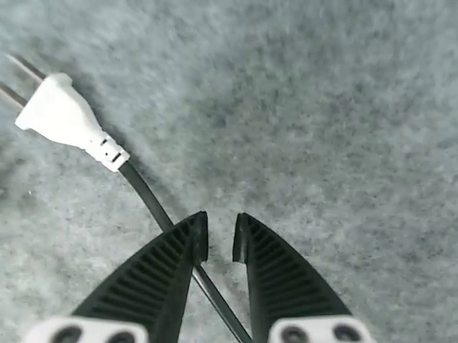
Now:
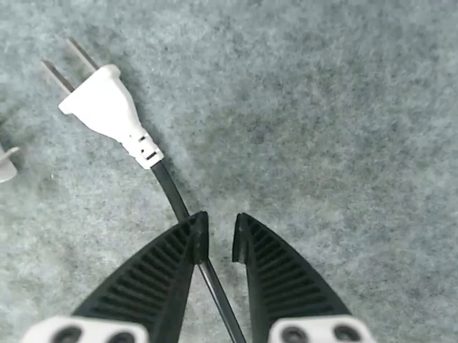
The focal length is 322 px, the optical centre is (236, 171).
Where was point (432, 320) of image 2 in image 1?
[435, 282]
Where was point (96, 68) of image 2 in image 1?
[42, 79]
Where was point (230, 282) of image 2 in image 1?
[220, 271]
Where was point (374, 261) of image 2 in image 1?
[362, 230]
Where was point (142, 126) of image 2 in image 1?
[102, 130]
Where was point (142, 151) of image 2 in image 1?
[106, 154]
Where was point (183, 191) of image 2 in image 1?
[156, 188]
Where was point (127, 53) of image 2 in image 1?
[75, 58]
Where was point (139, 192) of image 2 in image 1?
[114, 195]
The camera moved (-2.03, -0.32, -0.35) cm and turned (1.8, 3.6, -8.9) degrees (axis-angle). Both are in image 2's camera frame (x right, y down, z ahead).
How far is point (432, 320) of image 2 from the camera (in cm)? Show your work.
In image 1: (435, 282)
Lens distortion: small
With the camera's turn undone = (435, 282) rotated by (-1.8, -3.6, 8.9) degrees = (391, 317)
Parallax in x = 391 − 432 = -41 px
Pixels from centre = 391 − 236 = 155 px
Depth = (focal length × move right − pixels from centre × move ahead) ÷ parallax = (322 × (-2.03) − 155 × (-0.35)) ÷ (-41) = (-653.66 − (-54.25)) ÷ (-41) = -599.41 ÷ (-41) = 14.6 cm
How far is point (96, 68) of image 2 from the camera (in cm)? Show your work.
In image 1: (42, 79)
Lens distortion: small
With the camera's turn undone = (42, 79) rotated by (-1.8, -3.6, 8.9) degrees = (32, 55)
Parallax in x = 32 − 96 = -64 px
Pixels from centre = 32 − 236 = -204 px
Depth = (focal length × move right − pixels from centre × move ahead) ÷ parallax = (322 × (-2.03) − (-204) × (-0.35)) ÷ (-64) = (-653.66 − 71.4) ÷ (-64) = -725.06 ÷ (-64) = 11.3 cm
